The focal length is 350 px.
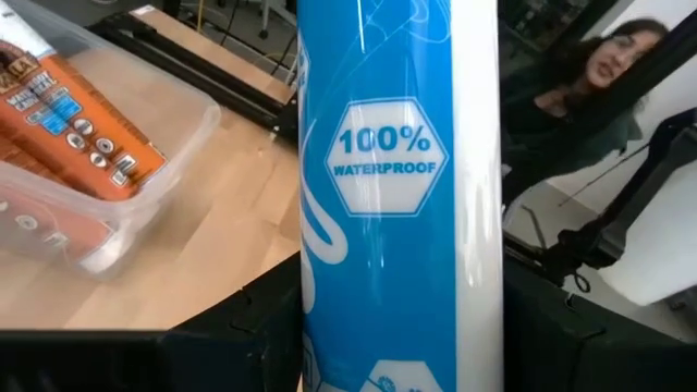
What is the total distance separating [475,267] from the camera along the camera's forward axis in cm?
6.5

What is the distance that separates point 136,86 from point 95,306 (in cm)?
23.7

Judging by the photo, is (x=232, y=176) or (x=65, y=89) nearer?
(x=65, y=89)

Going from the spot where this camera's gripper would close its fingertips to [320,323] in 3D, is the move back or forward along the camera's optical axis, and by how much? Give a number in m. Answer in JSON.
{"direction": "back", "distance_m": 0.038}

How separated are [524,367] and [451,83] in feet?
0.183

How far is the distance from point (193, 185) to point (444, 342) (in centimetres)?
49.5

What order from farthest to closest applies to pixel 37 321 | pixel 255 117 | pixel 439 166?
1. pixel 255 117
2. pixel 37 321
3. pixel 439 166

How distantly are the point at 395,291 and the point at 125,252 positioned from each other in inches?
14.62

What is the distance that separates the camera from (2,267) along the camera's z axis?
0.325 metres

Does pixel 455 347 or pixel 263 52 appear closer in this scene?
pixel 455 347

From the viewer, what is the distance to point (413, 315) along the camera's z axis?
0.065 metres

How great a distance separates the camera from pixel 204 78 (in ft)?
2.067

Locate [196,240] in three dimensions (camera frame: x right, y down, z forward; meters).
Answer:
(-0.196, 0.050, 0.445)

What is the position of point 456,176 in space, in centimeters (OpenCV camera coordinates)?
(1.9, -0.4, 6.4)

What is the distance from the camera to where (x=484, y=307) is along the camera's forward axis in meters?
0.066

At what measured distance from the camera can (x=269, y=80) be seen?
755 mm

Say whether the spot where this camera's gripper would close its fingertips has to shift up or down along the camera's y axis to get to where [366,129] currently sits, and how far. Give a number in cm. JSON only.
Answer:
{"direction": "up", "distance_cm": 3.2}

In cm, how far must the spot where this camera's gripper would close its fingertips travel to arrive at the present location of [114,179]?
35.4

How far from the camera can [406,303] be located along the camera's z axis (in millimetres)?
65

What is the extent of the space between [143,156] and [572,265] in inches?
33.01

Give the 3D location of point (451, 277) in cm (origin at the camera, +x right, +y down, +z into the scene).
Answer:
(1.8, 1.4, 6.4)

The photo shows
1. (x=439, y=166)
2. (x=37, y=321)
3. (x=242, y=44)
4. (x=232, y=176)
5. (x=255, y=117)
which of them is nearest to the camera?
(x=439, y=166)

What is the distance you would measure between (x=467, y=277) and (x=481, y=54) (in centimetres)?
4.2

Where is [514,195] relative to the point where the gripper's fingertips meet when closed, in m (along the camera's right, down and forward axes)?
(0.301, -0.028, 0.562)

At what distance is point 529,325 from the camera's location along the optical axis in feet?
0.216

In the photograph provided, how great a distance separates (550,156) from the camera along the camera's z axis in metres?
0.579
